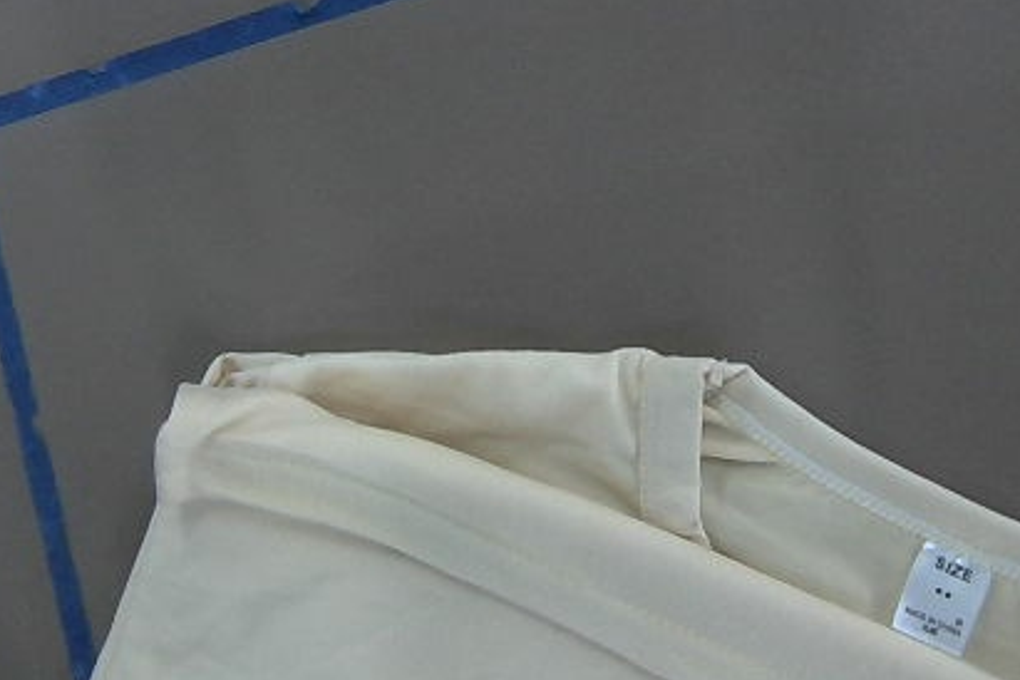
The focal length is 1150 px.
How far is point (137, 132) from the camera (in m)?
0.37
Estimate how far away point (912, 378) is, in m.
0.33
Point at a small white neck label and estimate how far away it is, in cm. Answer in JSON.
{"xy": [944, 591], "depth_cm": 32.3}
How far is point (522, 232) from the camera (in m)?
0.35
